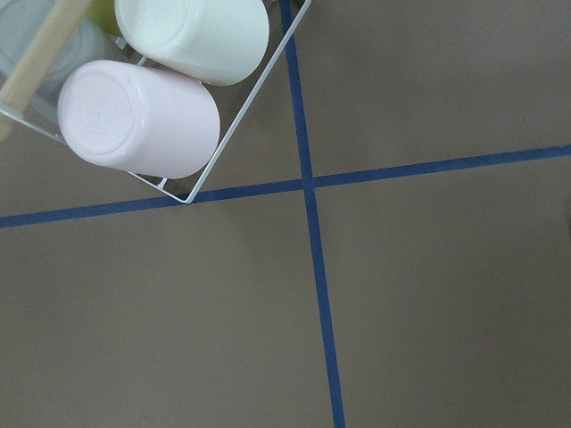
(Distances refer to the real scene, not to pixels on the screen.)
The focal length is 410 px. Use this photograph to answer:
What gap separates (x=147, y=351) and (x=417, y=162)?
0.300 meters

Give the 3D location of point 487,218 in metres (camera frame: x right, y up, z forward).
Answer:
(0.184, -0.001, 0.378)

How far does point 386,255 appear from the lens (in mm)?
378

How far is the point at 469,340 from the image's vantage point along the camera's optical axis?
1.223 ft

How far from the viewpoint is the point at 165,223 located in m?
0.382

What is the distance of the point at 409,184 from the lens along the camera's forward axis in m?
0.381

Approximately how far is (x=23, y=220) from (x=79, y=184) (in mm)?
62

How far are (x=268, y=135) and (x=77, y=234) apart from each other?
198mm

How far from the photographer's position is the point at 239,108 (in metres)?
0.385

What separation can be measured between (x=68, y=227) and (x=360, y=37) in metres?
0.324

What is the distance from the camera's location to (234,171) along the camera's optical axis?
0.383m

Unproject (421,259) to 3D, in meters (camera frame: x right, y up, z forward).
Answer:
(0.123, -0.039, 0.377)

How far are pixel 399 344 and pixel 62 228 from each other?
1.069 ft

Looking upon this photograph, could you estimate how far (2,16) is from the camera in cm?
22.2

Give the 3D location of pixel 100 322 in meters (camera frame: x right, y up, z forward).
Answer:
(-0.169, -0.097, 0.378)

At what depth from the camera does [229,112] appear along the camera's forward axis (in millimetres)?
385

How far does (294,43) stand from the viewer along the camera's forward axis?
388mm

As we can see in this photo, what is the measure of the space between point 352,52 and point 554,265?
0.268m
